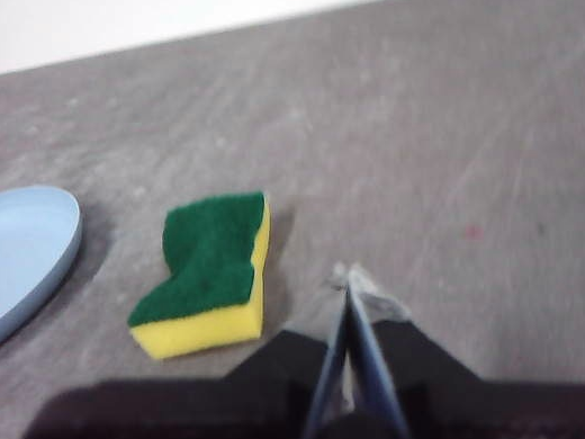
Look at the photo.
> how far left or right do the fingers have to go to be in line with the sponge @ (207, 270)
78 millimetres to the left
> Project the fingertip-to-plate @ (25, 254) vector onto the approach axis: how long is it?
229 millimetres
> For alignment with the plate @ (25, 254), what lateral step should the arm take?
247 millimetres to the left
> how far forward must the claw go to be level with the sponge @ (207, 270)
130 millimetres
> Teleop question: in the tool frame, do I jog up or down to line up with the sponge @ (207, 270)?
down
